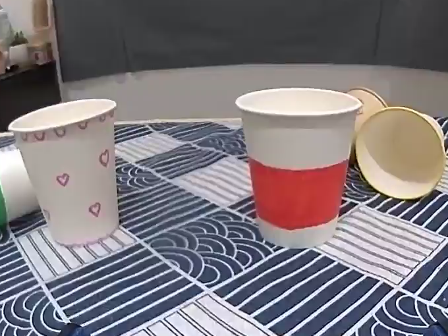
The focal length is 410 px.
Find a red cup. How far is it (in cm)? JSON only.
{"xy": [298, 167], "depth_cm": 22.8}
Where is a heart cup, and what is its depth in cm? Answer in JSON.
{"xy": [72, 169], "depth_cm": 23.7}
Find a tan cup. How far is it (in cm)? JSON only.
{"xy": [401, 160], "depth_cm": 31.5}
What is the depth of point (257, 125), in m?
0.22
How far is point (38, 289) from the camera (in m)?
0.22
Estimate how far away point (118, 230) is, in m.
0.29
